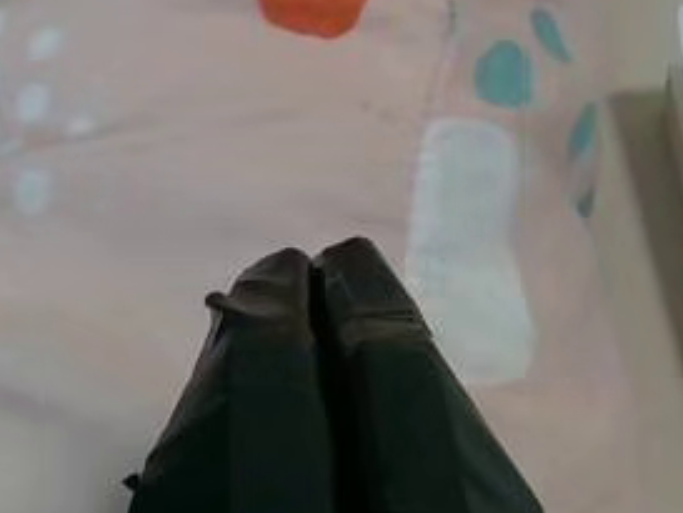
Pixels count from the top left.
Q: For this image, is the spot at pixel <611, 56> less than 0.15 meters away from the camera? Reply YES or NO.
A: NO
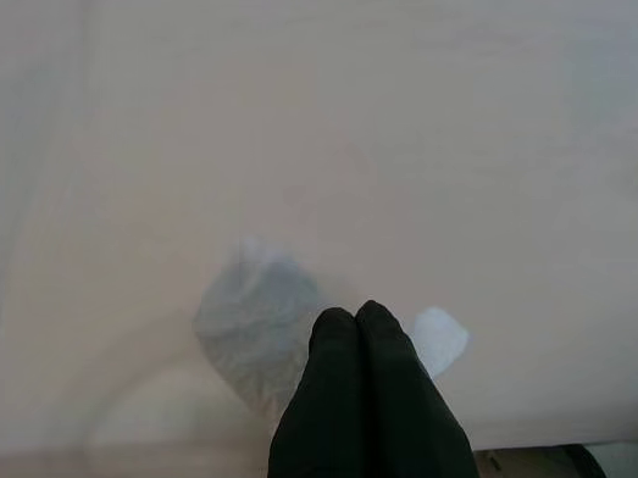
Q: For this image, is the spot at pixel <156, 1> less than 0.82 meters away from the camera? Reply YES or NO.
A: YES
